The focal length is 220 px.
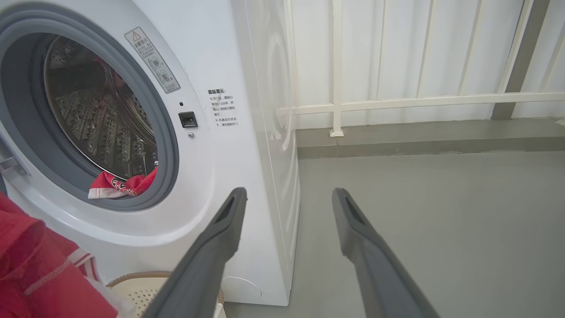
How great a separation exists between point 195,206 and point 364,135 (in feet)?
3.41

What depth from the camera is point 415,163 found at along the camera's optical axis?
3.318 feet

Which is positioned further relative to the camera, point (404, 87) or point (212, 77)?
point (404, 87)

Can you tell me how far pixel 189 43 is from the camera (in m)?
0.24

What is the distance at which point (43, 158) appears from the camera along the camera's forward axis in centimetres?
39.9

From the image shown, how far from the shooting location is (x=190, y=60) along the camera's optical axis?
248mm

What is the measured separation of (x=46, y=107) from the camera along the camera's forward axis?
41.6 centimetres

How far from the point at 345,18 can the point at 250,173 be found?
112.2cm

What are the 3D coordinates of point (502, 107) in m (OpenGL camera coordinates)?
(1.240, 0.380, -1.148)

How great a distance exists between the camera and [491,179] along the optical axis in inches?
32.89

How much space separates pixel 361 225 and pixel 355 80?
1.28 metres

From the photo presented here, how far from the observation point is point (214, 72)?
25.2cm

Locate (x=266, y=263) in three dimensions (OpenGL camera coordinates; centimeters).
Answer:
(-2.8, -17.1, -42.1)

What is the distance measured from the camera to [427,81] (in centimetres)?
111.7

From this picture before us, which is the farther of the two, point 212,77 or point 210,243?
point 212,77

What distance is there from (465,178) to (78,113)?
1333mm

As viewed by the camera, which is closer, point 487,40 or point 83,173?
point 83,173

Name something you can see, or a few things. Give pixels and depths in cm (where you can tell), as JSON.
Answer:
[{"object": "white railing", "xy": [397, 102], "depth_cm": 111.1}, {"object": "warning sticker", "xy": [152, 59], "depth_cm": 27.2}, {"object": "held garment", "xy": [27, 265]}]
